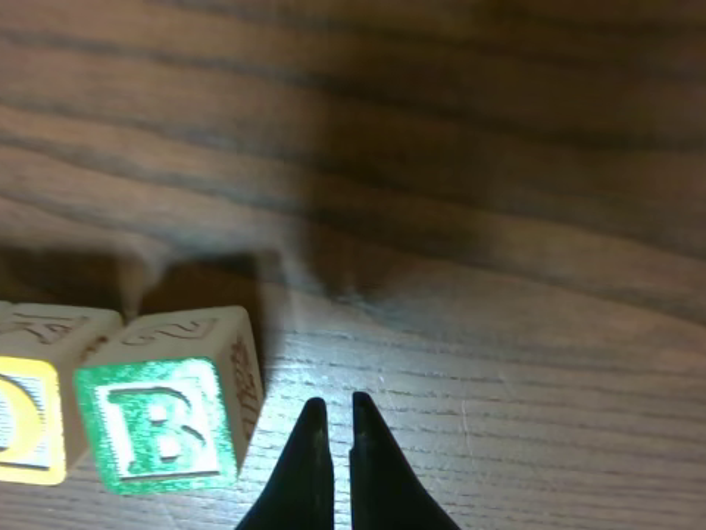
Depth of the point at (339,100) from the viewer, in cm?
10.9 centimetres

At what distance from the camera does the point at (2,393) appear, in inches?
3.7 inches

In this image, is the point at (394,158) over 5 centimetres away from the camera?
Yes

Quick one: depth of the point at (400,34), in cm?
10.6 centimetres

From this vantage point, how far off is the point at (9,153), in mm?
112 millimetres

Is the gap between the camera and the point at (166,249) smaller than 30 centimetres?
Yes

